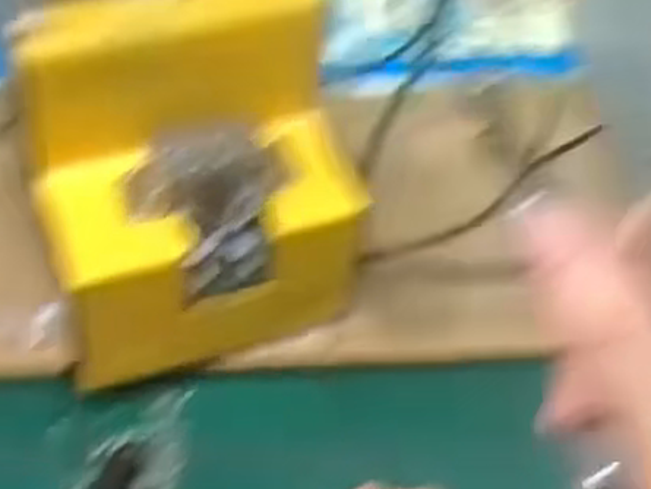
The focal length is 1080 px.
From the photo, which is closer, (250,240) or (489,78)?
(250,240)

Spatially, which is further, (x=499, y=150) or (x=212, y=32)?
(x=499, y=150)

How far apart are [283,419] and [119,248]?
12.6cm

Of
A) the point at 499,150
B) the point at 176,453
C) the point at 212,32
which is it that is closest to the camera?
the point at 212,32

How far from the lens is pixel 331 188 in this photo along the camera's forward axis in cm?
43.7

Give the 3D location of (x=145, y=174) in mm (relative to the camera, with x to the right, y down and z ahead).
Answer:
(-70, -27, 413)

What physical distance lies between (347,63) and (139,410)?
0.238 m

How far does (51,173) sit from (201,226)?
6.3 centimetres

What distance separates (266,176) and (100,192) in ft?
0.219

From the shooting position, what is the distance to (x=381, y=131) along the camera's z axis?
1.893 feet

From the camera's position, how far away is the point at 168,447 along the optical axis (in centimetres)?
46.0

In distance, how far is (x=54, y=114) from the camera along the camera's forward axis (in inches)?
15.96

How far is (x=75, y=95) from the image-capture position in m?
0.406

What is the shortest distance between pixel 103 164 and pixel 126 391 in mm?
103

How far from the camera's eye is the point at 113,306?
1.379 ft

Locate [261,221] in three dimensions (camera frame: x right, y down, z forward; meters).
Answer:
(-0.026, -0.009, 0.426)

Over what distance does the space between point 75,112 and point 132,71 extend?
0.027 meters

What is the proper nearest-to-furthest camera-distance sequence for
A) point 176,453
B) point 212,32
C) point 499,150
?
point 212,32 < point 176,453 < point 499,150

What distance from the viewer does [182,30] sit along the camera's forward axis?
1.340 feet

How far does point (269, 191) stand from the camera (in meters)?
0.426

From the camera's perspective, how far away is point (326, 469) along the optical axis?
49.9 centimetres

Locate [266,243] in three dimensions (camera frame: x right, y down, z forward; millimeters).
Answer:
(-23, 0, 429)

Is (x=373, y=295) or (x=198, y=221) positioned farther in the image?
(x=373, y=295)
